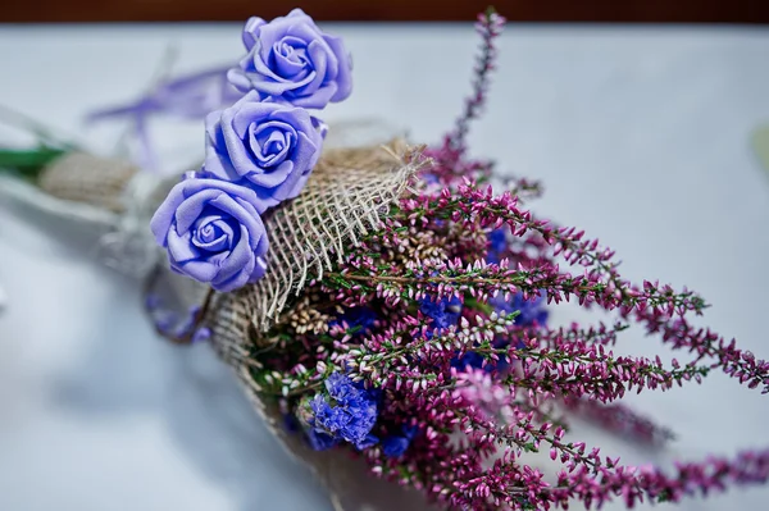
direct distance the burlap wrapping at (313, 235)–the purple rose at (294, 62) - 0.056 metres
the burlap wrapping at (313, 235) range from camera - 0.338 metres
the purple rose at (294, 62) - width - 0.035 metres
